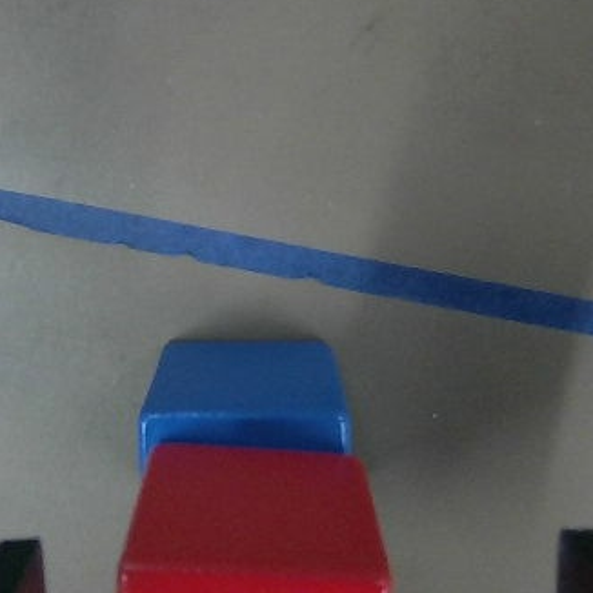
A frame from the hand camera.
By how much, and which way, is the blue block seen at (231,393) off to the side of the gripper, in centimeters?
Roughly 1.2 cm to the left for the blue block seen at (231,393).
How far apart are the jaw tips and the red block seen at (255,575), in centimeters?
The fingertips are 1.2 cm from the red block seen at (255,575).
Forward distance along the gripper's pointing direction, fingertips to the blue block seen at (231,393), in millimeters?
49 mm more.
